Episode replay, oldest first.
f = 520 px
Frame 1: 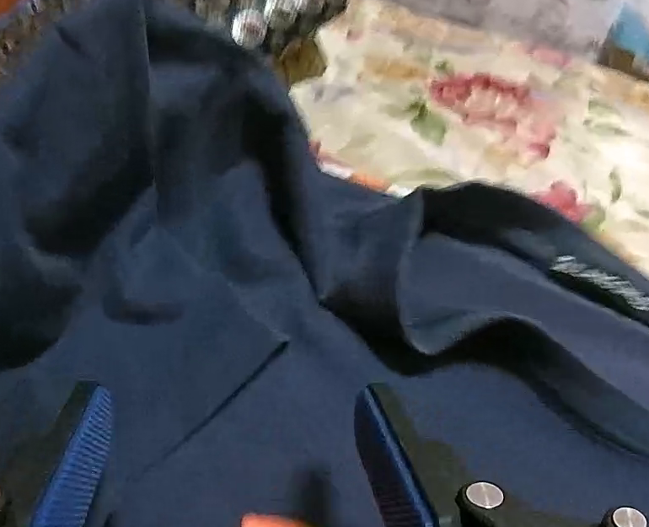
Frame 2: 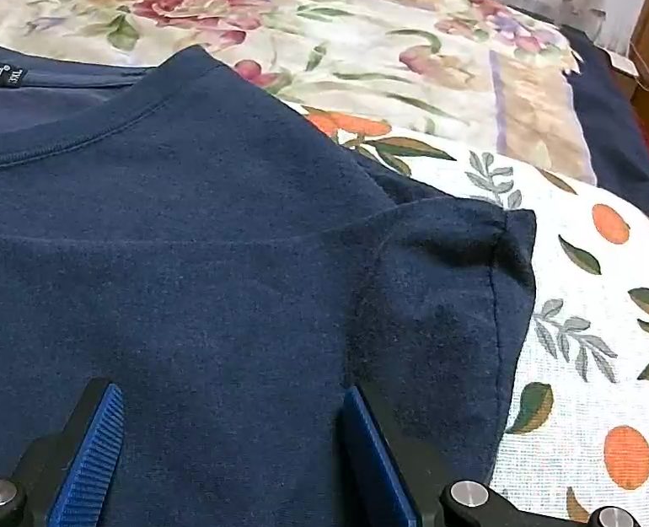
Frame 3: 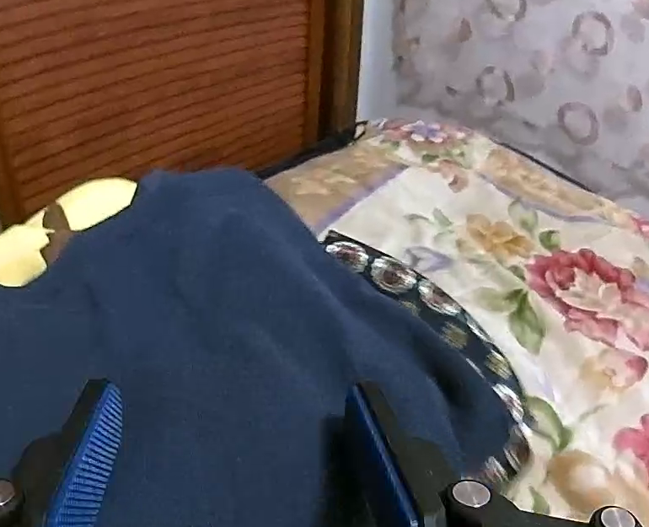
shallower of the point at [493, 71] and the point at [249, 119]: The point at [249, 119]
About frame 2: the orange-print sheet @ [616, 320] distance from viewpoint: 16.1 cm
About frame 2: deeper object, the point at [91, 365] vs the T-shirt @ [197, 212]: The T-shirt @ [197, 212]
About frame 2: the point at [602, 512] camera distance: 7.3 cm
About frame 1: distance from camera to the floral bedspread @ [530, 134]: 80.5 cm
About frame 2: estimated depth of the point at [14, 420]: 10.8 cm
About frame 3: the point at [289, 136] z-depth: 115.4 cm
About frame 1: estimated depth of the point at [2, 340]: 14.6 cm
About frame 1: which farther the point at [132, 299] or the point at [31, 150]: The point at [132, 299]
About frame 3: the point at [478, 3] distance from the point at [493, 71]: 24.4 cm
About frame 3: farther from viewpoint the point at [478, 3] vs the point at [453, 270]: The point at [478, 3]
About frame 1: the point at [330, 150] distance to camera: 71.7 cm
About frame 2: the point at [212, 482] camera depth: 10.5 cm
